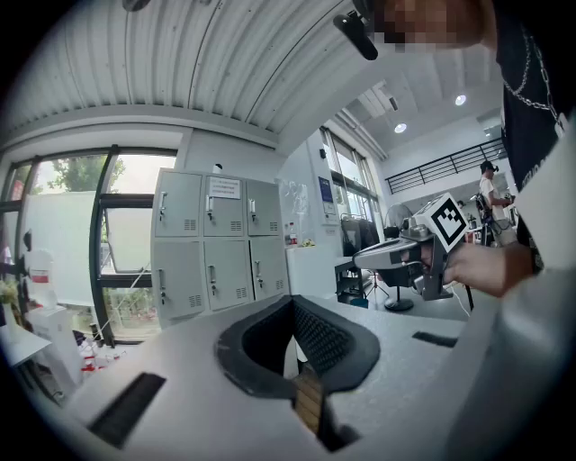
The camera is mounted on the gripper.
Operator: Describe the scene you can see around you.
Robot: You are in a bright indoor room with a corrugated white ceiling, large dark-framed windows and a bank of grey lockers against the wall. On the right, a person in a dark top with a chain is holding a handheld device with a black-and-white square marker on it. Another person stands further back, near a black railing on an upper level.
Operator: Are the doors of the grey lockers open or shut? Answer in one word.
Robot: Shut
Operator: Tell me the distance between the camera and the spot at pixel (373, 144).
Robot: 426 cm
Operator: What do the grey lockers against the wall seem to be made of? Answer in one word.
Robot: Metal
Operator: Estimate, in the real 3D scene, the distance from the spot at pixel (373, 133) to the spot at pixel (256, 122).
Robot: 501 cm
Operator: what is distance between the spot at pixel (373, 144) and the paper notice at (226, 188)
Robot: 583 cm
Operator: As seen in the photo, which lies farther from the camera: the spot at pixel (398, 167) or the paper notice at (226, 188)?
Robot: the spot at pixel (398, 167)
